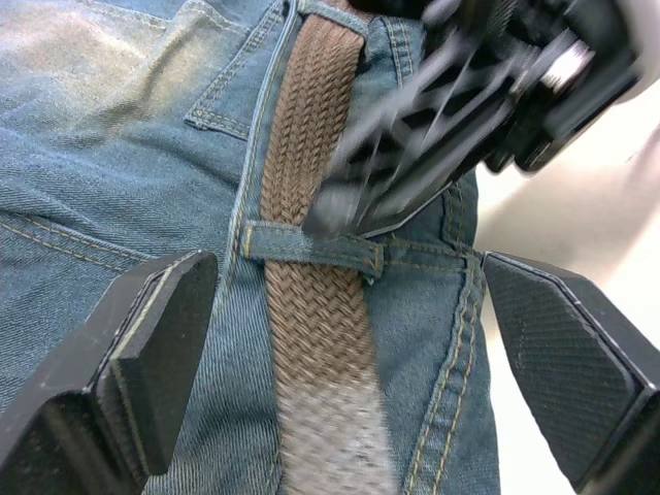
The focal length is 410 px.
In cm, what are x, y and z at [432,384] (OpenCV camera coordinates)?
(3.7, 5.0, 14.5)

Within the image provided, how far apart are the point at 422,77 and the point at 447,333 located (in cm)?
9.4

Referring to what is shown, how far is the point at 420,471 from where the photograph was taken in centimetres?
13.0

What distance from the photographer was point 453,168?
119 millimetres

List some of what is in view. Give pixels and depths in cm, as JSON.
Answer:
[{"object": "belt", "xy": [315, 154], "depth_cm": 17.0}]

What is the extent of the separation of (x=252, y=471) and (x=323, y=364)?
0.130ft

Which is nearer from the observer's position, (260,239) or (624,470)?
(624,470)

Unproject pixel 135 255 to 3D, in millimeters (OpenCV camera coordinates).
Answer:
(-68, 3, 144)

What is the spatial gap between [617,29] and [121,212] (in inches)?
6.44

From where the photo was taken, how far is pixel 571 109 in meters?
0.108

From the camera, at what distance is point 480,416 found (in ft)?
0.468

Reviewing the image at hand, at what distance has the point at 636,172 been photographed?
0.243 m

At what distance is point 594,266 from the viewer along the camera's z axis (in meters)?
0.206

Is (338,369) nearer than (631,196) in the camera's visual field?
Yes

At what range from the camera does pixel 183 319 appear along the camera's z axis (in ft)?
0.248

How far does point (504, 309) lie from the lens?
0.093 meters

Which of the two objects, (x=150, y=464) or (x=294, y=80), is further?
(x=294, y=80)

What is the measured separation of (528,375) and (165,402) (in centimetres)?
6.9
